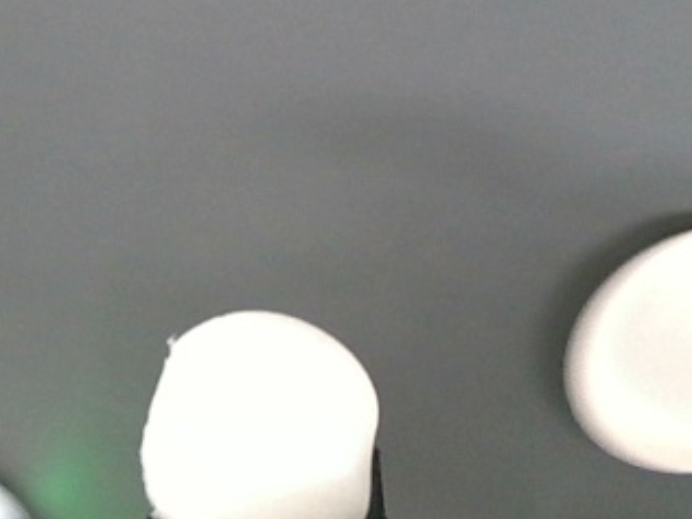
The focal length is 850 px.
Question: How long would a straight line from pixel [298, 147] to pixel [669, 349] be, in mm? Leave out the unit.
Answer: 291

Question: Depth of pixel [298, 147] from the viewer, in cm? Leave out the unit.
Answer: 52.1

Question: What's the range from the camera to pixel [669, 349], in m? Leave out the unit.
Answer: 0.589

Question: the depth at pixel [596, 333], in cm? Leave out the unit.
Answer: 56.8

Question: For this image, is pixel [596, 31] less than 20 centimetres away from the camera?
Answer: No

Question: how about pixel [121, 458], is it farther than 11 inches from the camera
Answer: Yes

